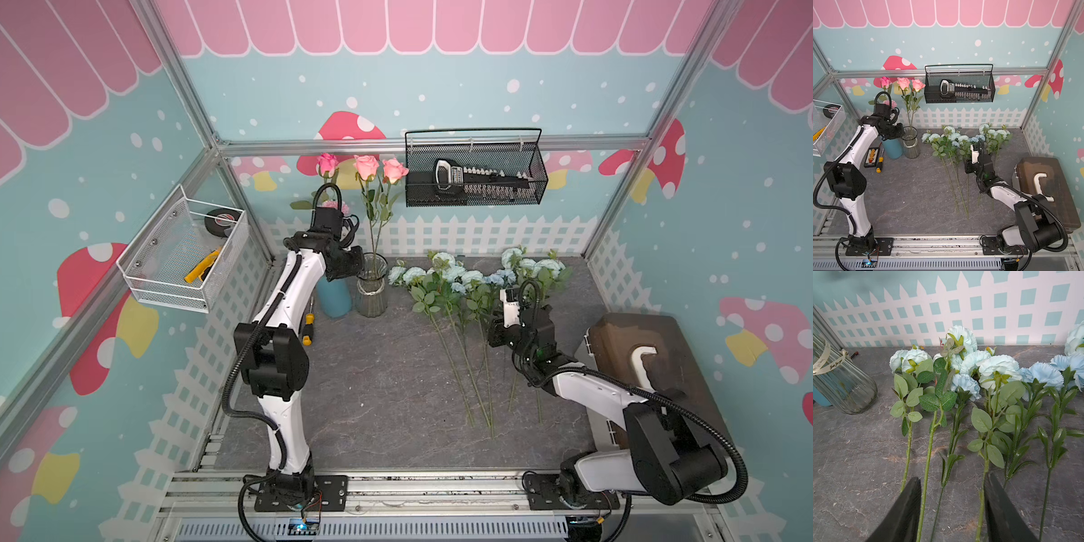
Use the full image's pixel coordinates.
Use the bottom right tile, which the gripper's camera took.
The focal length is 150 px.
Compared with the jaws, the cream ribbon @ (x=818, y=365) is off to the left.
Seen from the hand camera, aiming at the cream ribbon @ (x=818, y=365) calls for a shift up.
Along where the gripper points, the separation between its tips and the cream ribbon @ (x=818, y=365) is 0.217 metres.
